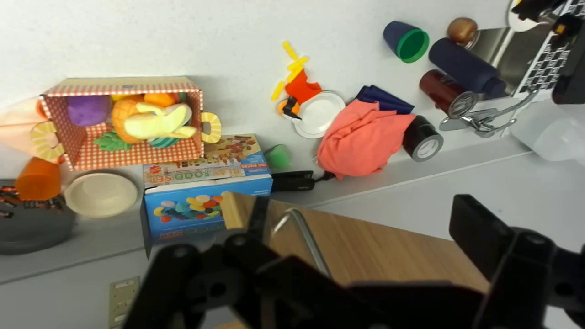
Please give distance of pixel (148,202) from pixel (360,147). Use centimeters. 60.9 centimeters
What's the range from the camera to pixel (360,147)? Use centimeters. 101.6 centimeters
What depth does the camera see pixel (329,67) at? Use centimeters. 84.5 centimeters
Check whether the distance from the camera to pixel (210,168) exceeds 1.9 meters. no
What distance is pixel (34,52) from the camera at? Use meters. 0.601 meters
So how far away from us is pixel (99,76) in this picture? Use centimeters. 66.7 centimeters
